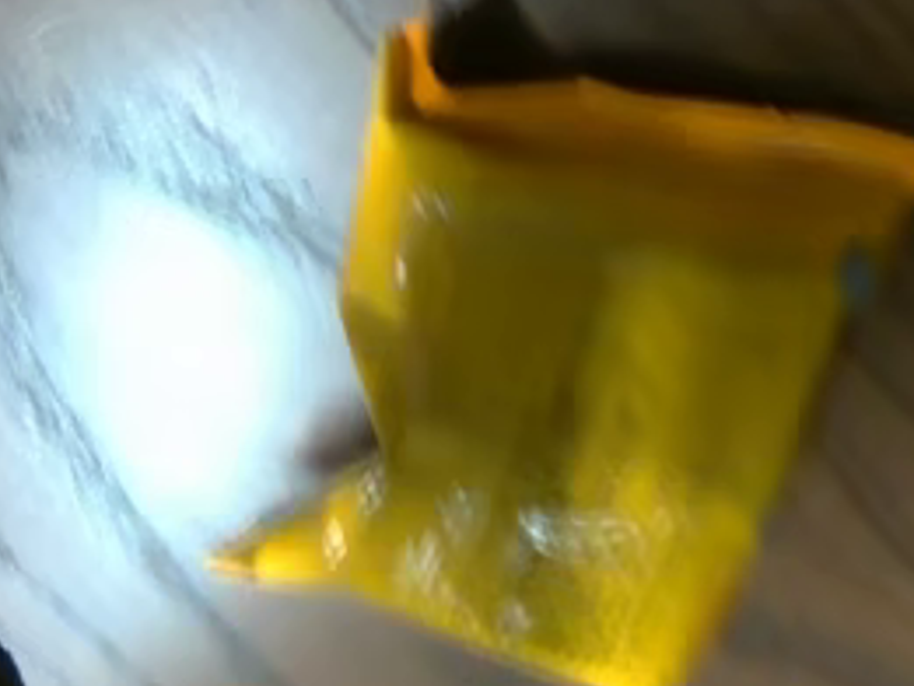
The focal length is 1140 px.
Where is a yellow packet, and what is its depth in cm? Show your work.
Pixel: (618, 239)
Opposite edges: (455, 634), (671, 99)
Span in the image = √((671 − 455)² + (634 − 99)²) = 577 px
Actual span ≈ 6.2 cm
Depth = focal length × actual span / span in the image = 1140 × 6.2 / 577 = 12.2 cm
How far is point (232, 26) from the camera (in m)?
0.137
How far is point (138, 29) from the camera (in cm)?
13.8
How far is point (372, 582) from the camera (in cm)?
12.4
